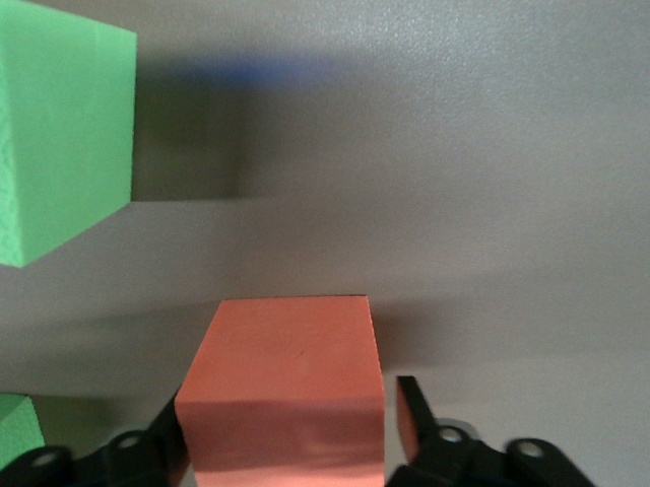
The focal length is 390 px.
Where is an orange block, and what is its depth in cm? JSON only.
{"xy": [280, 396], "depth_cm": 11.4}
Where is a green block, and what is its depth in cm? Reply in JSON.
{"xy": [66, 65], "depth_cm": 10.1}
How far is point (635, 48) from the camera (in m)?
0.126
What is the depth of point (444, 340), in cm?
17.3
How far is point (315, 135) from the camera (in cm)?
14.0
